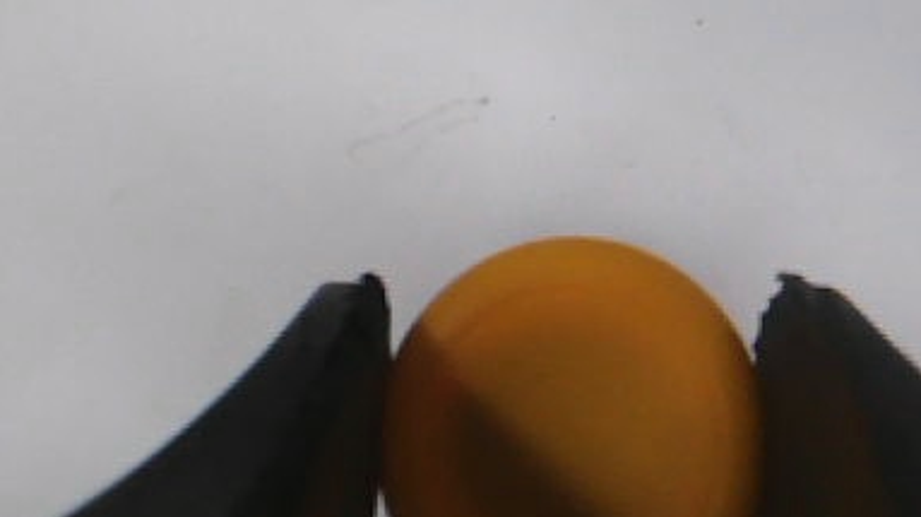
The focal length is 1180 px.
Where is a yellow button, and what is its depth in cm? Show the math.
Position in the image: (571, 443)
Endpoints: (385, 443), (758, 443)
Size in the image = 758 − 385 = 373 px
Real size ≈ 3.8 cm
Depth = focal length × real size ÷ size in the image = 1180 × 3.8 ÷ 373 = 12.0 cm
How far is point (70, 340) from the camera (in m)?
0.192
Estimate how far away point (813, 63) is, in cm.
20.0
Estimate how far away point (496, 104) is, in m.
0.199
